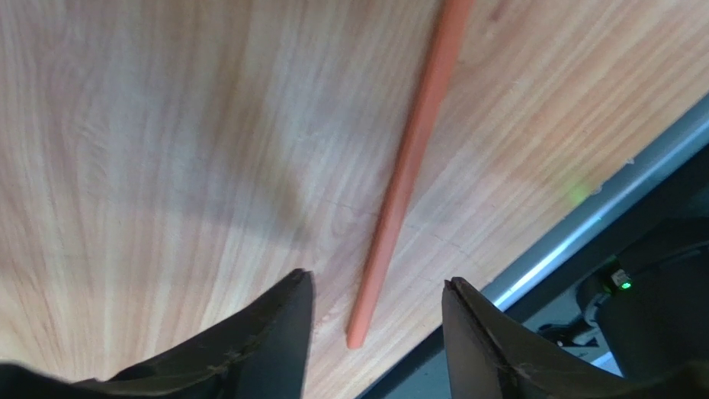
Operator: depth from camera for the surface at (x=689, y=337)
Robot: Approx. 5.7 in.
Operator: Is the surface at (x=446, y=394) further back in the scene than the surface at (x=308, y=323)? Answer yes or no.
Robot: Yes.
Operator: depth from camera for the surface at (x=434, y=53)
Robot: Approx. 4.1 in.
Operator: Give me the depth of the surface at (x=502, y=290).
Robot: Approx. 8.0 in.
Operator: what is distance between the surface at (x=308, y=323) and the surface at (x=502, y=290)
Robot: Approx. 4.0 in.
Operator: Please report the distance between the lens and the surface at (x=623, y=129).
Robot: Approx. 5.4 in.
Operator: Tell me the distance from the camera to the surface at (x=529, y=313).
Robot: Approx. 8.6 in.
